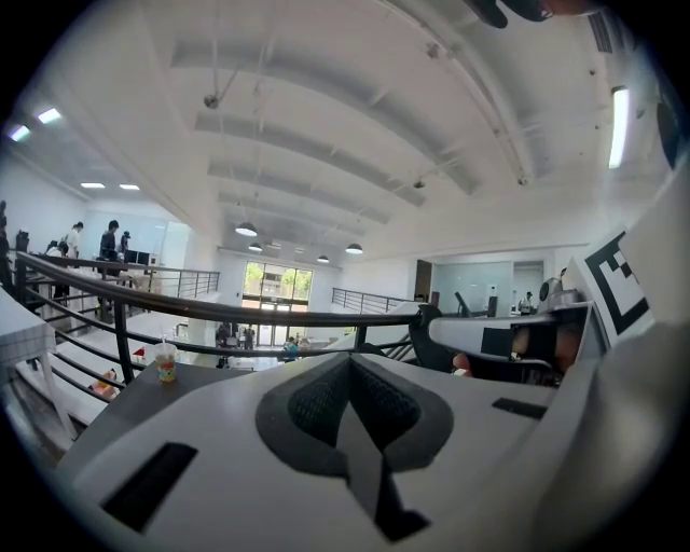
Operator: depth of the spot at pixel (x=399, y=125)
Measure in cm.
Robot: 192.7cm
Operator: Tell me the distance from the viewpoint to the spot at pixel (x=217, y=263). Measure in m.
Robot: 5.640m
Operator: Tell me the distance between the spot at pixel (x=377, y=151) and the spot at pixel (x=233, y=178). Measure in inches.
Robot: 138.8in
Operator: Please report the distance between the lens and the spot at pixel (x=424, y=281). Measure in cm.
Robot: 521.3cm
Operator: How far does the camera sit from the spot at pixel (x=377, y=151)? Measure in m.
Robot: 2.705m
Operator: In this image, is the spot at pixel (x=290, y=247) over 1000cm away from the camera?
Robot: No
